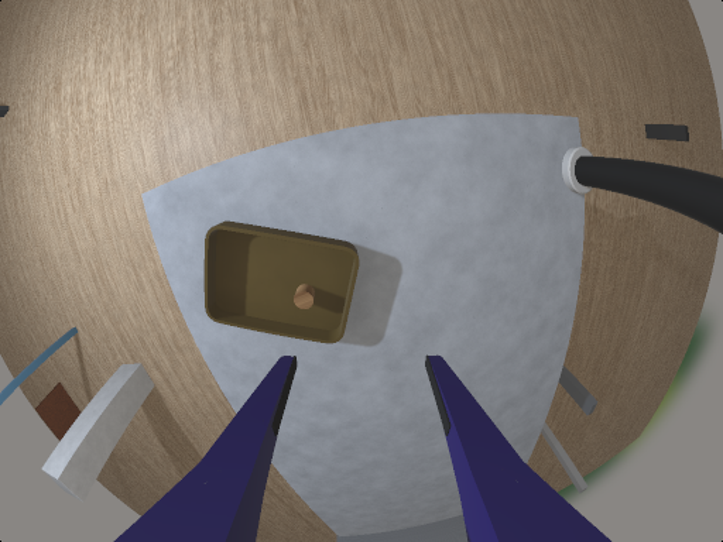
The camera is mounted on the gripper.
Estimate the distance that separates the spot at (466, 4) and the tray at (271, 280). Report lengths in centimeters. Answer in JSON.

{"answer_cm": 135.9}

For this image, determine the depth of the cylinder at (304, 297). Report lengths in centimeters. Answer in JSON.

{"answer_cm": 41.5}

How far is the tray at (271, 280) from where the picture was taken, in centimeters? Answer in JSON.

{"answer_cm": 43.2}

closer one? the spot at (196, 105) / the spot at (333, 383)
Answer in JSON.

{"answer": "spot at (333, 383)"}

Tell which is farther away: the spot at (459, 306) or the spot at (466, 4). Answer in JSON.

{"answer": "spot at (466, 4)"}

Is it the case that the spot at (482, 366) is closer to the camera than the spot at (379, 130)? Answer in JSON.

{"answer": false}

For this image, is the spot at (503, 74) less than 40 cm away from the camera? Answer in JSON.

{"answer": false}

